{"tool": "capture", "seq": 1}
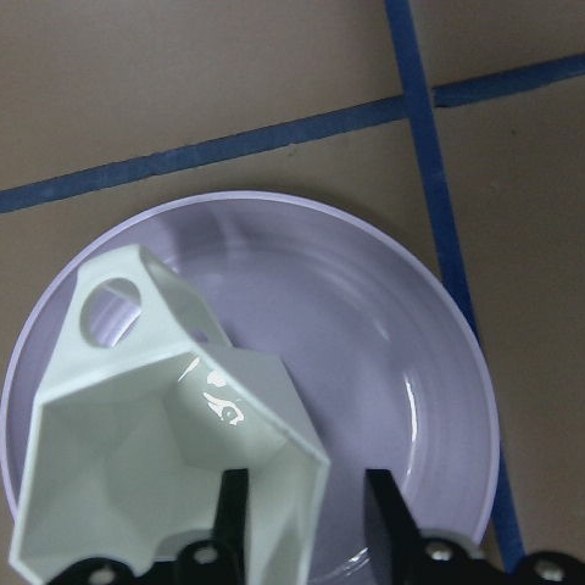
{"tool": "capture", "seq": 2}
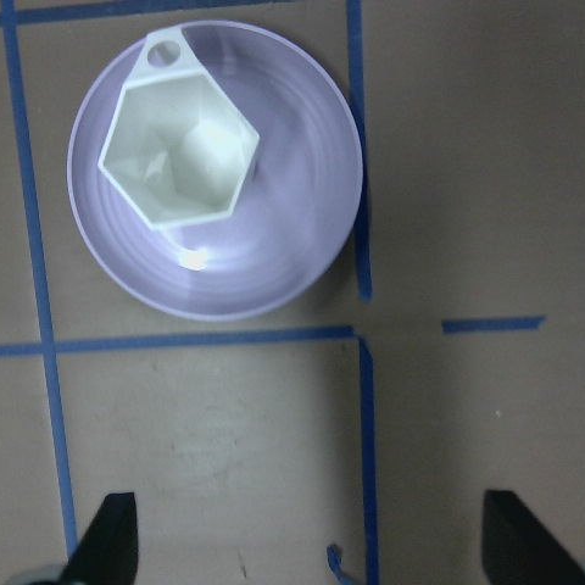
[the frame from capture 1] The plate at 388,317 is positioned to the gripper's right.
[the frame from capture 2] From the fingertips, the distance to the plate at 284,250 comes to 26.4 cm.
